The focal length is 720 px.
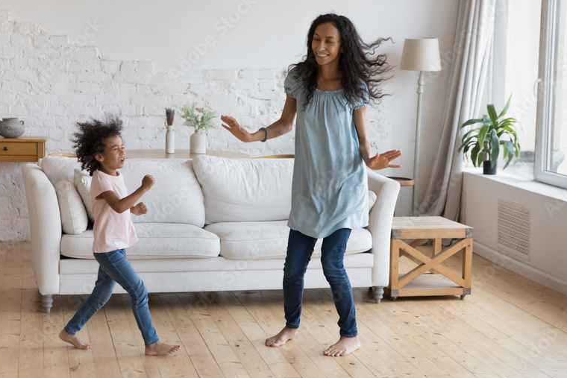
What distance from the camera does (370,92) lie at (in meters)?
3.06

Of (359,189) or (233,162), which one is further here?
(233,162)

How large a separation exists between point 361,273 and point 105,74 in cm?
261

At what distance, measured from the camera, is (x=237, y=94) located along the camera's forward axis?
18.4 ft

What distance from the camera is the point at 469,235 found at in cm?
412

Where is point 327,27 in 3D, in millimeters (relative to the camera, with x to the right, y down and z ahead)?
(177, -658, 2954)

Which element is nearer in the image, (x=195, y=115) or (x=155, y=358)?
(x=155, y=358)

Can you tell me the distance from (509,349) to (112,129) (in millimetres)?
2017

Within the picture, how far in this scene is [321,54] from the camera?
2951 mm

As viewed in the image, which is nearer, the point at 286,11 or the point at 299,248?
the point at 299,248

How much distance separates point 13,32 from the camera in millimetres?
5185

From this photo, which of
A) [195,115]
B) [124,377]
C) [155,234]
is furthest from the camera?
[195,115]

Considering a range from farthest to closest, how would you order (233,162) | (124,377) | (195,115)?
(195,115), (233,162), (124,377)

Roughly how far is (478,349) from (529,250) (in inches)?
61.6

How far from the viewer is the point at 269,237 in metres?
3.78

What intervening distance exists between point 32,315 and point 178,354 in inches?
37.8

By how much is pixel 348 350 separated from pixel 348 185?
737mm

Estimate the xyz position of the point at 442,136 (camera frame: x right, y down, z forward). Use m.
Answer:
(1.25, -0.41, 5.72)

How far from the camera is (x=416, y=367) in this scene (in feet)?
10.0

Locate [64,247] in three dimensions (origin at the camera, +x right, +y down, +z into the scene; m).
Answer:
(-1.09, 0.29, 3.56)

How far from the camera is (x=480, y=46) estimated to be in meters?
5.47

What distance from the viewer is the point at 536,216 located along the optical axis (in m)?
4.59

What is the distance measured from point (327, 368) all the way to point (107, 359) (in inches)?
36.3
